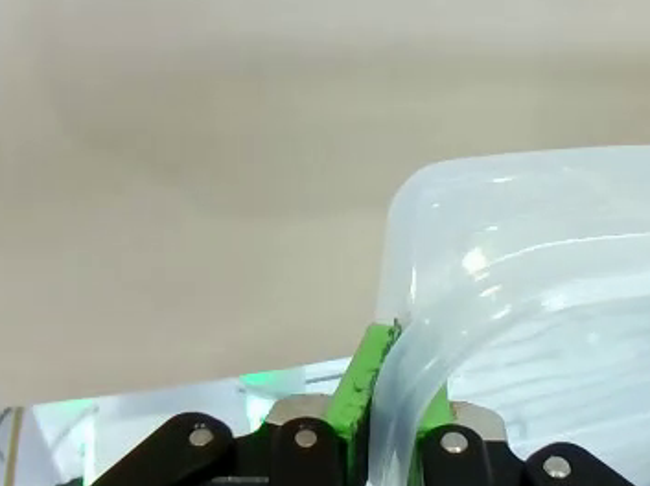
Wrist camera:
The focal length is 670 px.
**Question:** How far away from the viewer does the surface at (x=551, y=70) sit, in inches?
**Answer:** Roughly 13 inches.

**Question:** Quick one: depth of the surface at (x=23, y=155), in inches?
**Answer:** That's 12 inches.

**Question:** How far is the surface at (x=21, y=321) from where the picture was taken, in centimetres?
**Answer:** The depth is 35 centimetres.

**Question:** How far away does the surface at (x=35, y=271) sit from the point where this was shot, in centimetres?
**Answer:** Depth: 34 centimetres.

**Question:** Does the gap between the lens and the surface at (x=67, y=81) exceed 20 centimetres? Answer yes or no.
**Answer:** Yes

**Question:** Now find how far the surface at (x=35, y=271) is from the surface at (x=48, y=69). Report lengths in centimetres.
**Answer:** About 11 centimetres, straight-line.

